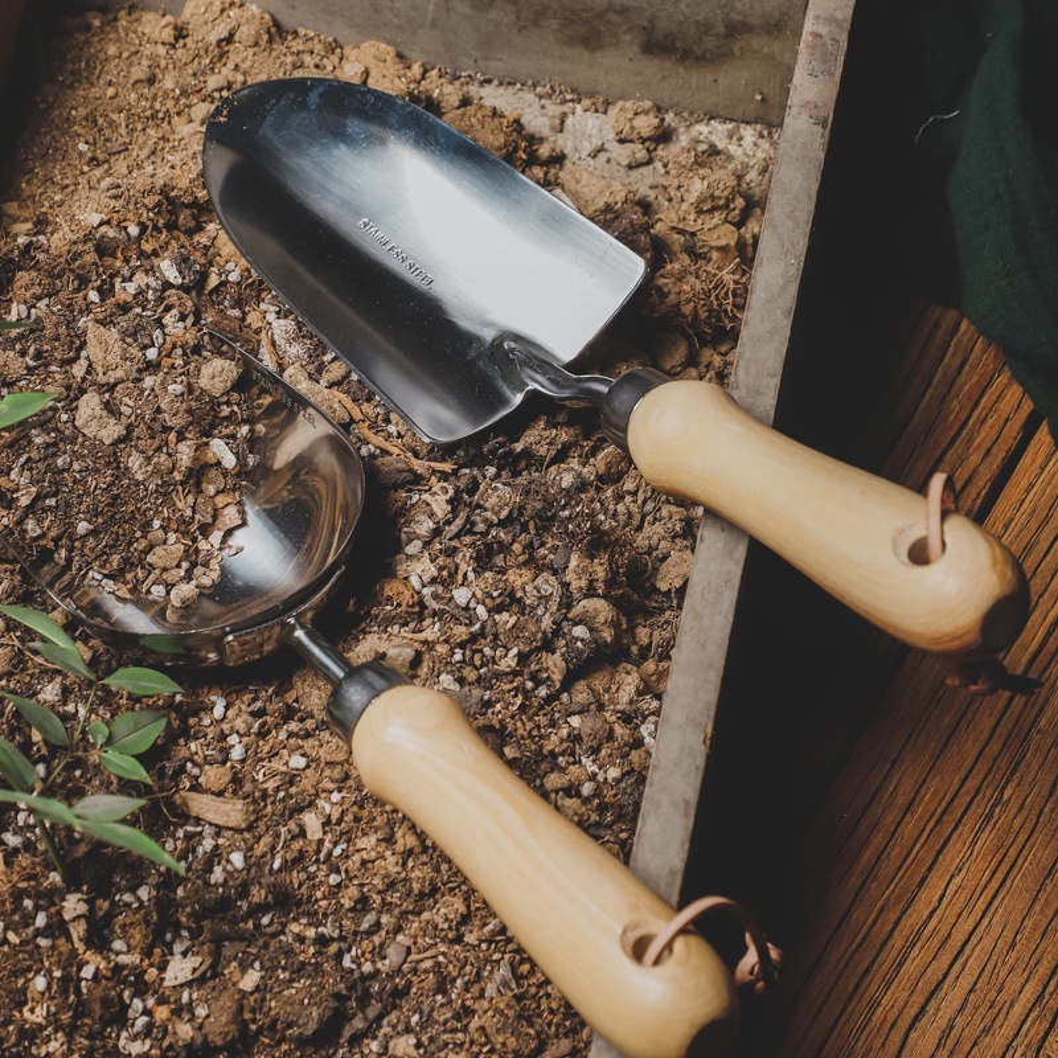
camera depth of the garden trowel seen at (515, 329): 53.8 centimetres
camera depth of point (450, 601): 51.3 centimetres
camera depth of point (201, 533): 51.9 centimetres
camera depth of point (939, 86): 54.5 centimetres
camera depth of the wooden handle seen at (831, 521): 41.8 centimetres
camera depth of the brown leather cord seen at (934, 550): 39.9 centimetres
